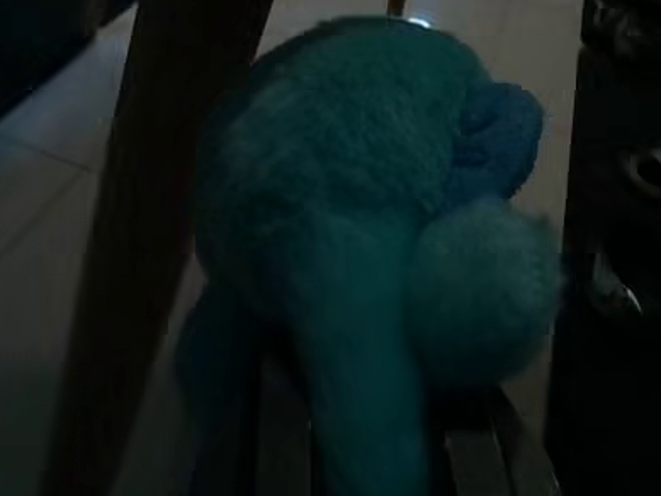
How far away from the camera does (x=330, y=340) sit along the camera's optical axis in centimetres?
7.6

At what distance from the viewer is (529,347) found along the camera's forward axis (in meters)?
0.077

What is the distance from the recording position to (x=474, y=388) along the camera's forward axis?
3.09 inches

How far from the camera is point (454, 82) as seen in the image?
3.89 inches

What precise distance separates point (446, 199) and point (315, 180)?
0.055 ft

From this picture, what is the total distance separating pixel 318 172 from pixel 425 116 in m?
0.017

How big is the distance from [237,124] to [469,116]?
0.033 m

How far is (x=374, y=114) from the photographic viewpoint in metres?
0.088

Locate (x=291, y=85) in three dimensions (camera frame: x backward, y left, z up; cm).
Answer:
(-9.5, 0.5, 2.3)

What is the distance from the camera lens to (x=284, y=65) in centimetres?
10.0

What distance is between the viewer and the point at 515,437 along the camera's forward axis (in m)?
0.076

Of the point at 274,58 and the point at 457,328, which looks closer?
the point at 457,328

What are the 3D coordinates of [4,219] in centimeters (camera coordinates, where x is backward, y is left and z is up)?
(-89.0, 43.6, 3.7)

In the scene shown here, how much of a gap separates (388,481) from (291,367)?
1.7 centimetres

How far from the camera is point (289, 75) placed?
0.319 ft

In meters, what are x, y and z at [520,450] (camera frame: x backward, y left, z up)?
(-0.075, -0.021, -0.022)

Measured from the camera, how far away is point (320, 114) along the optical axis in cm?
8.9

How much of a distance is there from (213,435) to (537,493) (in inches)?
1.37

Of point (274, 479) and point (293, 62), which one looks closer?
point (274, 479)
